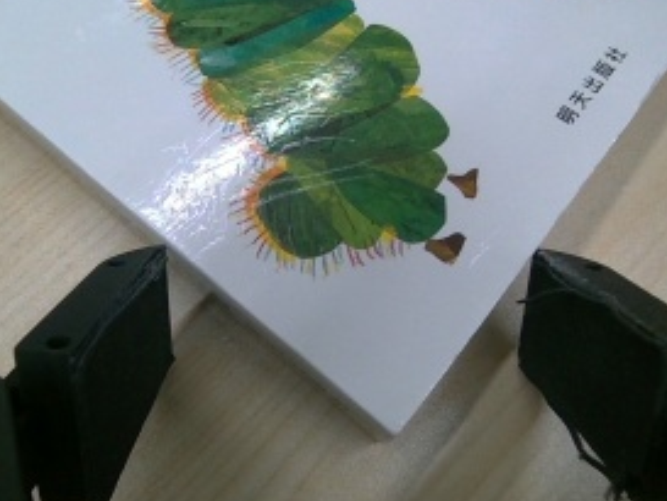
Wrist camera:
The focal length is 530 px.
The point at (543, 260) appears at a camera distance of 4 in.
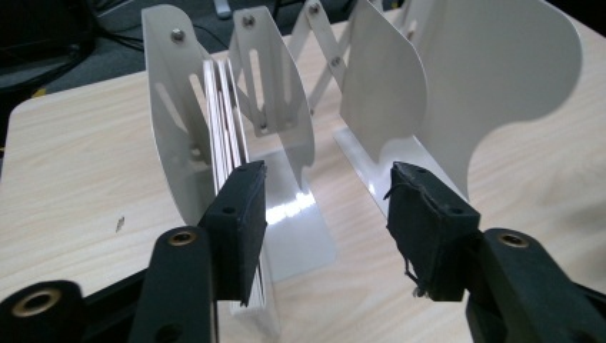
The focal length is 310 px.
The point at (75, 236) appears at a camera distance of 11 in.
